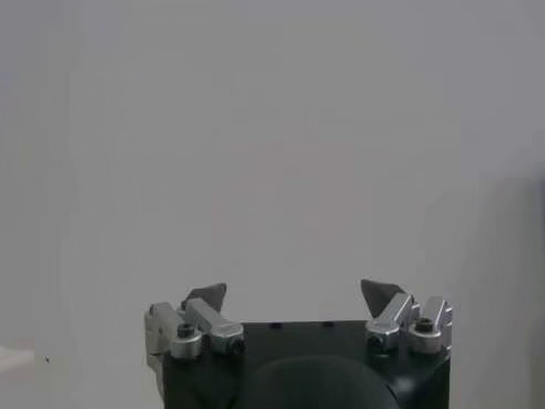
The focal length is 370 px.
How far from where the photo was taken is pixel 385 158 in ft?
2.024

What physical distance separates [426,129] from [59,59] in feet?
1.986

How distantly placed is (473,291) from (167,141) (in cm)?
55.6

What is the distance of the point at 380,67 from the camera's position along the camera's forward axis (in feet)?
2.121

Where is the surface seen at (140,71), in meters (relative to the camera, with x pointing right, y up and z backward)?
(-0.204, 0.205, -0.576)

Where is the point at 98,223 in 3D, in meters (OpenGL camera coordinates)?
(-0.251, -0.028, -0.534)

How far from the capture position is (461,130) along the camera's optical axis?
2.130ft

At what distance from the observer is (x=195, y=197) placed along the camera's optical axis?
1.834 ft

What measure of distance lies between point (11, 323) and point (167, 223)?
240 millimetres

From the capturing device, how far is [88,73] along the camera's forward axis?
0.564 metres

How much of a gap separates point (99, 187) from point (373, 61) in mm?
500

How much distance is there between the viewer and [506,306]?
0.604m

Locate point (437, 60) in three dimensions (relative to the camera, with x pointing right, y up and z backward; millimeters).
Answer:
(307, 267, -669)

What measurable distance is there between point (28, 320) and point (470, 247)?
0.684 metres

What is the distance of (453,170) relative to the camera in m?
0.633

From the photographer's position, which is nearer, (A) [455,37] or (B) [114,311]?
(B) [114,311]

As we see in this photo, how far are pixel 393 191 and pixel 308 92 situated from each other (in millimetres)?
219

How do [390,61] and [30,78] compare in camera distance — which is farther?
[390,61]

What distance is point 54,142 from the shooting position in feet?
1.785

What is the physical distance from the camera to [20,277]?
0.510 meters

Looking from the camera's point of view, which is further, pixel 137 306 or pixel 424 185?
pixel 424 185
